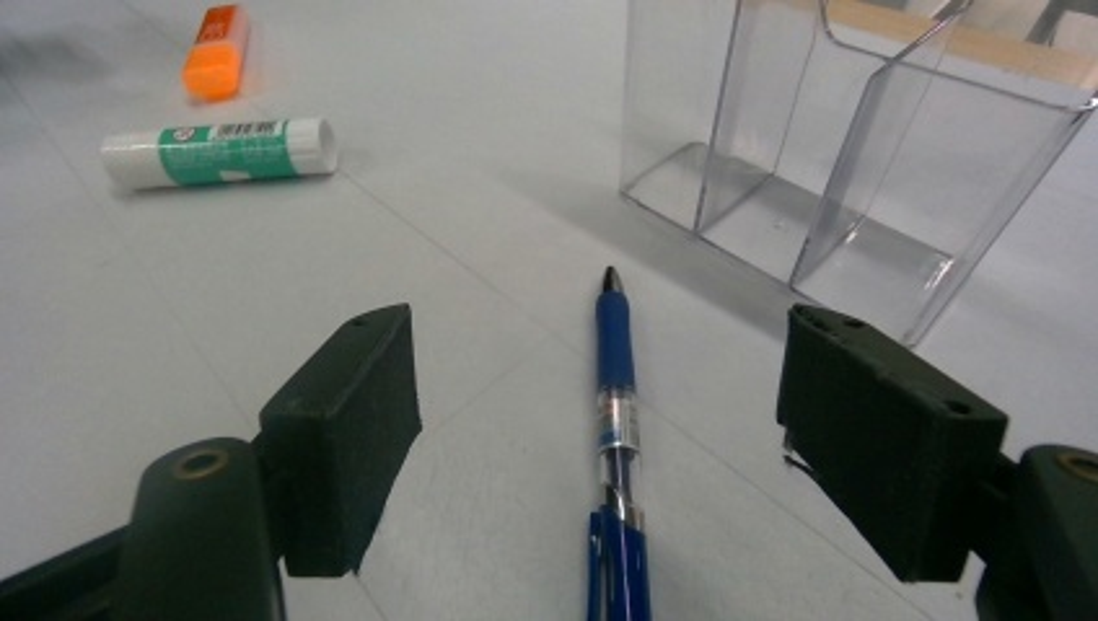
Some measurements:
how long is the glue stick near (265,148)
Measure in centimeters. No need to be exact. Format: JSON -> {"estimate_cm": 10}
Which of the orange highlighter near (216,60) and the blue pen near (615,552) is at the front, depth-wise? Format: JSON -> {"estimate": "blue pen"}
